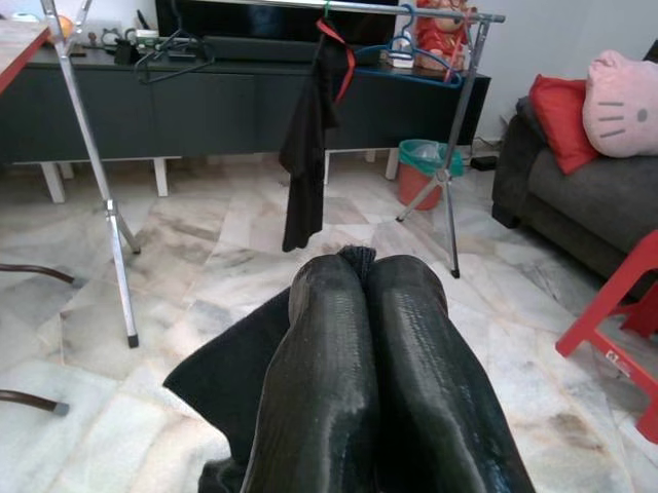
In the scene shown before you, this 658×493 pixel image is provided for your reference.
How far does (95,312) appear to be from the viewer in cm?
115.3

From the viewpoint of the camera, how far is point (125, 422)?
2.943ft

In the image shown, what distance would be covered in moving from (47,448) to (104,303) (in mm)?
431

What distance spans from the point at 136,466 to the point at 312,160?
82.0 cm

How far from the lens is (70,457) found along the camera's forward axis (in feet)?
2.723

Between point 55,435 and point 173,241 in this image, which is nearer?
point 55,435

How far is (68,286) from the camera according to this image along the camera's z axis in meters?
1.228

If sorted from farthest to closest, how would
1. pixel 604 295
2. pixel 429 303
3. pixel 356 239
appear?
pixel 356 239
pixel 604 295
pixel 429 303

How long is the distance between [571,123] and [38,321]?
5.828 ft

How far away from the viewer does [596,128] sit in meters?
1.370

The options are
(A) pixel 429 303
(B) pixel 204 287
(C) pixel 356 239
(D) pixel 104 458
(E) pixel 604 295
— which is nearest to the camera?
(A) pixel 429 303

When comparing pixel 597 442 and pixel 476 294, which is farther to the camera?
pixel 476 294

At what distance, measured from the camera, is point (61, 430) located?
869 mm

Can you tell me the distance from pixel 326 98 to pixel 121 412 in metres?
0.900

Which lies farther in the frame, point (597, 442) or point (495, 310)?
point (495, 310)

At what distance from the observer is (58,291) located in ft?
3.960

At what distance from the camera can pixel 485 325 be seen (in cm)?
126.3

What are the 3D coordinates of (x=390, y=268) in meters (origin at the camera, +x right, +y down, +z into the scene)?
(0.012, 0.005, 0.085)

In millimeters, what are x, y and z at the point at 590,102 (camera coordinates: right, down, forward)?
(871, -476, 1382)

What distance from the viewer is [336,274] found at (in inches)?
3.21

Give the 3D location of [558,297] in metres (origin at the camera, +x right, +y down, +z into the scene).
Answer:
(0.785, 0.185, 1.420)

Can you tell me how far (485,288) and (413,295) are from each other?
4.756ft

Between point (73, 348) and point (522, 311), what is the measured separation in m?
1.308
